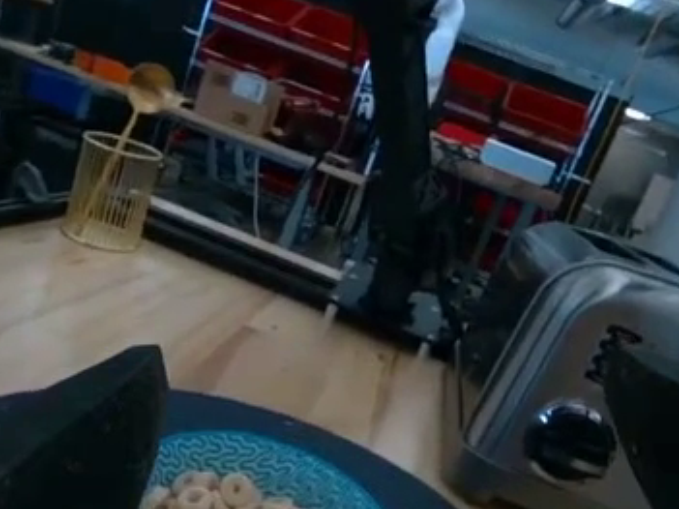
1. Are my fingertips within 10 centimetres of the small light-blue bowl at pixel (291, 475)?
1) No 2) Yes
1)
